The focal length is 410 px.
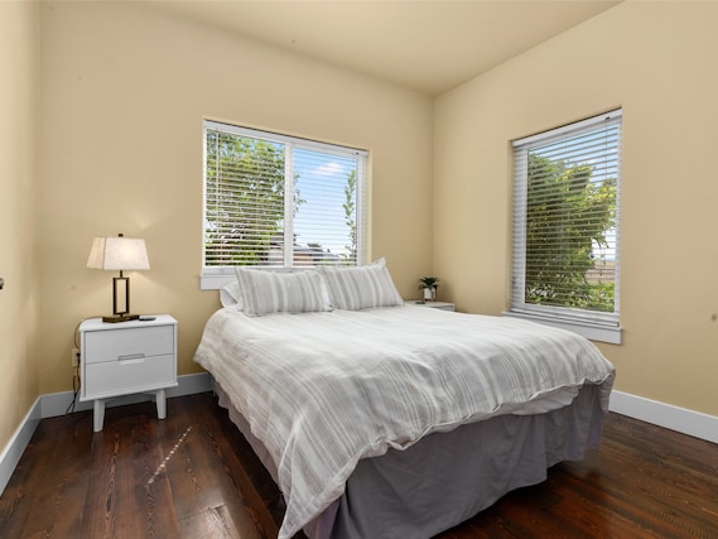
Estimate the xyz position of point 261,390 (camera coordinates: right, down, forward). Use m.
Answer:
(-0.40, 0.50, 1.67)

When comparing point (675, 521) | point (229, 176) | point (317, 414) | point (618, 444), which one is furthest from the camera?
point (229, 176)

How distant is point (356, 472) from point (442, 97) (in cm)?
401

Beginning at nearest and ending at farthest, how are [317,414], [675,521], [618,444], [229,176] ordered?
1. [317,414]
2. [675,521]
3. [618,444]
4. [229,176]

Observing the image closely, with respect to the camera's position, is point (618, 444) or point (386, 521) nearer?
point (386, 521)

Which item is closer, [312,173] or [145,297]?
[145,297]

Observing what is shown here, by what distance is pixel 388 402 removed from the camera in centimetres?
141

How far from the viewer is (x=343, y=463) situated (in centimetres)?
125

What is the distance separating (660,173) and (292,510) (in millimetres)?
2922

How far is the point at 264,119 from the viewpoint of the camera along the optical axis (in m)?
3.43

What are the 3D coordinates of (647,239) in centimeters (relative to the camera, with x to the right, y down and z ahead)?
(193, -20, 271)

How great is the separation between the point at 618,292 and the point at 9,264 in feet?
12.1

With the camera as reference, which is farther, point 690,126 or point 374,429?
point 690,126

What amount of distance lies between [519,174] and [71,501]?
12.4ft

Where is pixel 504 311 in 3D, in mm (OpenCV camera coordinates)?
(1314, 377, 3674)

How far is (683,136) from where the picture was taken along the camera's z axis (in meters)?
2.54

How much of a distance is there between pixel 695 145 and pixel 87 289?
13.3 feet

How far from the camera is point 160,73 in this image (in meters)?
3.01

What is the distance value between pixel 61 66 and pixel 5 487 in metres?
2.52

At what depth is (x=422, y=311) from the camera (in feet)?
9.94

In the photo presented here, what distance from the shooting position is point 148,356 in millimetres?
2545

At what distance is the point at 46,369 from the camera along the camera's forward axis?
268cm

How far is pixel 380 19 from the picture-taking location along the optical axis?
305 cm
